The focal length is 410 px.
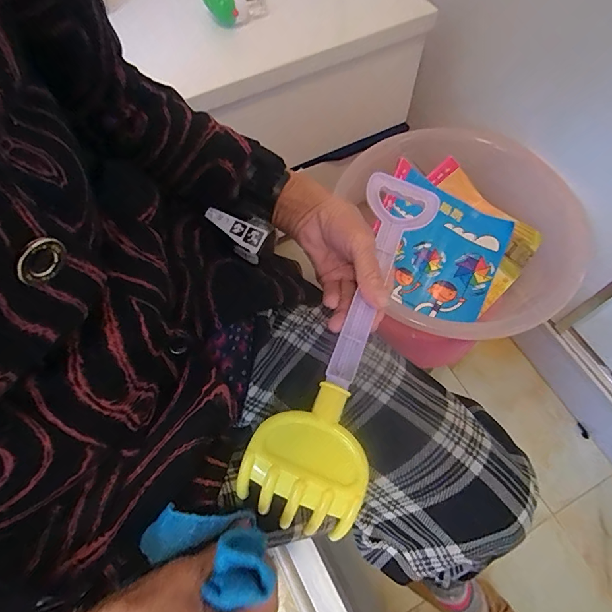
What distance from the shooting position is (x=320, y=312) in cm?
35.4

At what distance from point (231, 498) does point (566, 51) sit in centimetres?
65.2

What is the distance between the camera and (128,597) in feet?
0.81

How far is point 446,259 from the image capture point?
2.273 ft

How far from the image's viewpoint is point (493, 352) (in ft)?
2.92

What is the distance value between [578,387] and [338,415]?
679mm

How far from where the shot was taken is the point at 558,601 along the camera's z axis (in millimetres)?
673

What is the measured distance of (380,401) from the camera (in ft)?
1.01

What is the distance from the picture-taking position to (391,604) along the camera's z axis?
701 millimetres

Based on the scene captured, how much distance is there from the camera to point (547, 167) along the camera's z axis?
0.62 m

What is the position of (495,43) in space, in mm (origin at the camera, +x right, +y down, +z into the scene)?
(299, -415, 644)

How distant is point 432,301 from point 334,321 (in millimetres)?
389

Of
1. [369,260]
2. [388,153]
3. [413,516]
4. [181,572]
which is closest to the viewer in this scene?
[181,572]

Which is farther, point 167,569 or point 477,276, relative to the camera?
point 477,276

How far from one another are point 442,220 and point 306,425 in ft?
1.72

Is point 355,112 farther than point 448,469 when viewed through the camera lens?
Yes

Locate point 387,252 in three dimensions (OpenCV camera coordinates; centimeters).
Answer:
(7.4, -4.9, 37.0)

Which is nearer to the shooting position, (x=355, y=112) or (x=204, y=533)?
(x=204, y=533)

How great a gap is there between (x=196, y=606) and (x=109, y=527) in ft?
0.26

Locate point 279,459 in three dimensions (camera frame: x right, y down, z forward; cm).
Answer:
(-1.8, 10.7, 28.5)

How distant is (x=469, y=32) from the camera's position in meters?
0.69

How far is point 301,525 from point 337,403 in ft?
0.39

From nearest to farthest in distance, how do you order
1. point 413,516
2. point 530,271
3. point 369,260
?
point 413,516, point 369,260, point 530,271
